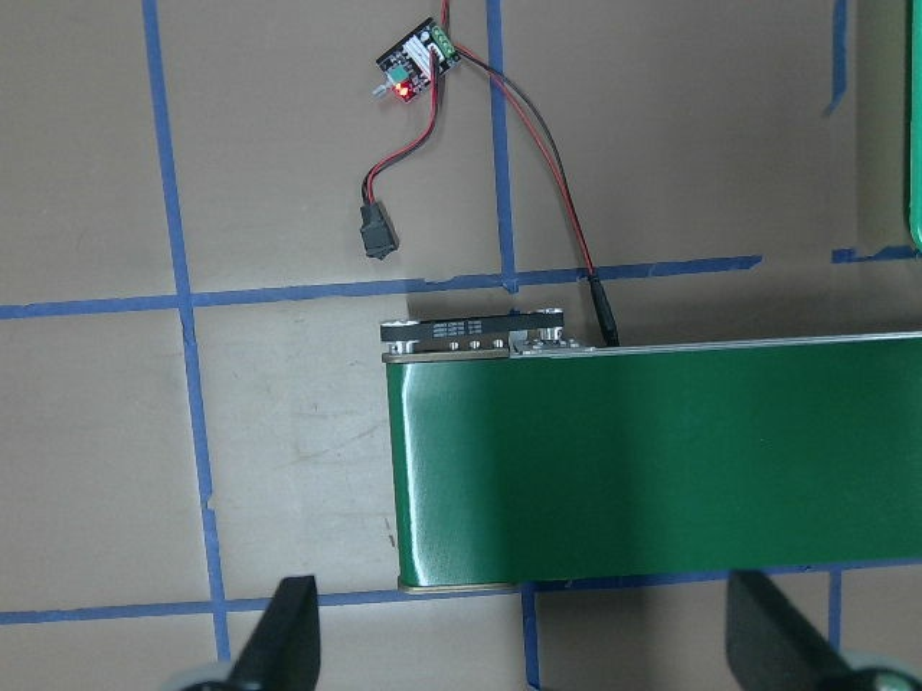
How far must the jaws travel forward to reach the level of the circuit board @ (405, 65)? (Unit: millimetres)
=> Something like 333 mm.
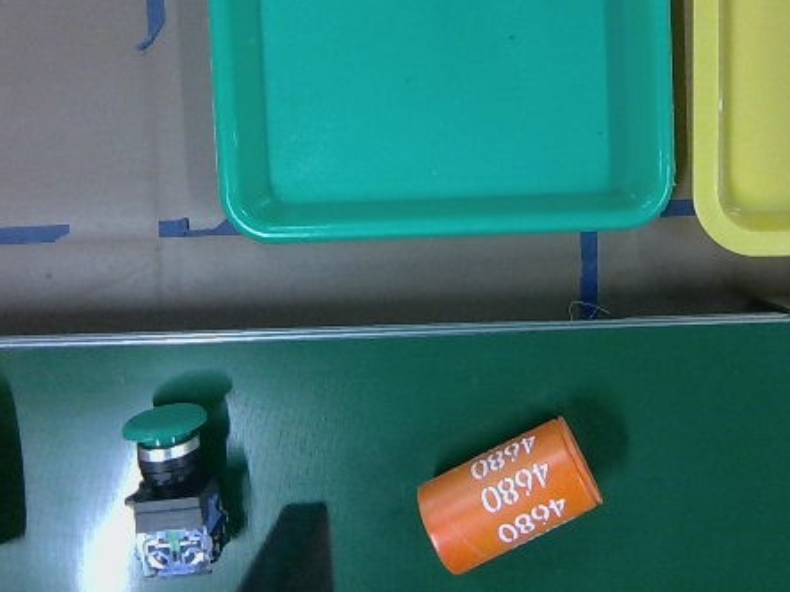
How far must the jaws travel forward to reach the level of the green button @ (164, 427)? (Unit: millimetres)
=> Something like 237 mm.
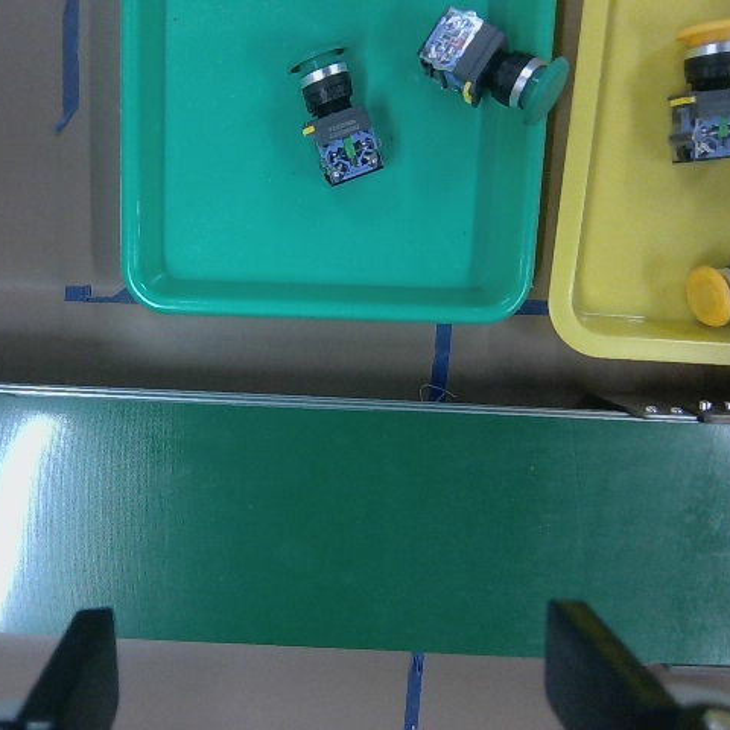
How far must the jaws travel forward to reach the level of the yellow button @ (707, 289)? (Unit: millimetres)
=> Something like 285 mm.
